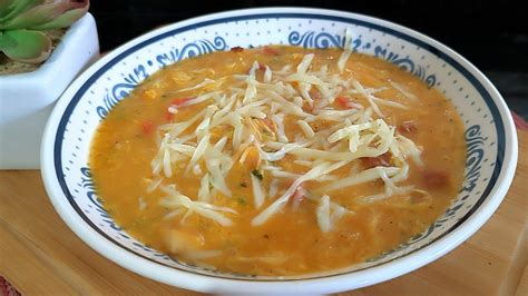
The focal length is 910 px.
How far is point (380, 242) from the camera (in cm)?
38.6
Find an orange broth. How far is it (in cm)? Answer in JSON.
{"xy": [294, 220], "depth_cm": 39.4}
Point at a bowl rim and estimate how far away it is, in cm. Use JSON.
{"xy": [279, 284], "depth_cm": 34.3}
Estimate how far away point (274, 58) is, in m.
0.52
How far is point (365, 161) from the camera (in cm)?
41.9
